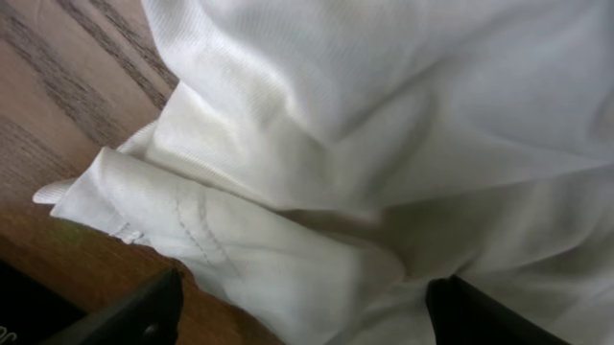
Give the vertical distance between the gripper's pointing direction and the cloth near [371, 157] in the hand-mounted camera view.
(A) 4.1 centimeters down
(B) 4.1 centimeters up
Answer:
(B) 4.1 centimeters up
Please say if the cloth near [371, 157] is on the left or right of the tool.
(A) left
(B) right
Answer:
(B) right
